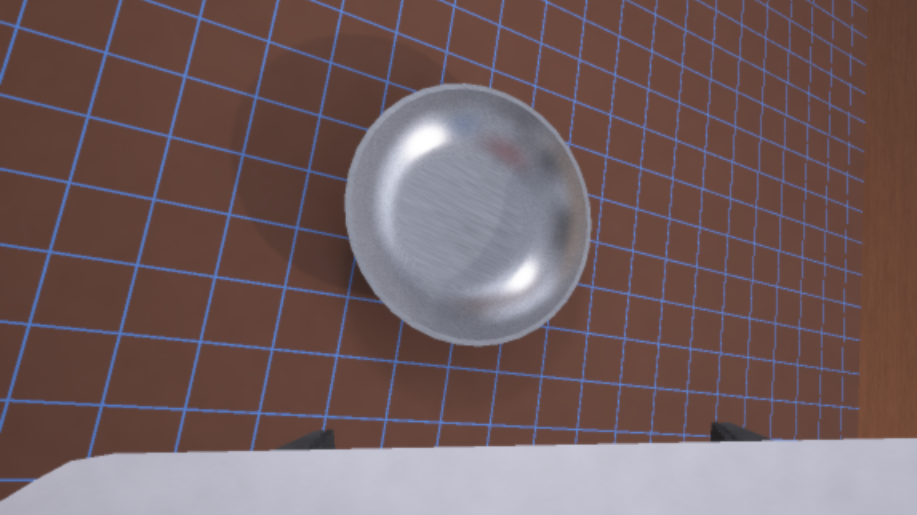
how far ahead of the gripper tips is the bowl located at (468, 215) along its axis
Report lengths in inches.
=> 8.1
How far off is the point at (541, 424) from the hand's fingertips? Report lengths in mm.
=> 223
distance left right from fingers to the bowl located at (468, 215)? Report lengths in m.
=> left: 0.030
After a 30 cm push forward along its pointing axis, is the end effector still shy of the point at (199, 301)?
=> No
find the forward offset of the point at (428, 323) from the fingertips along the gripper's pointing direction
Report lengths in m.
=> 0.157
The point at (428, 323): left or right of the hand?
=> left
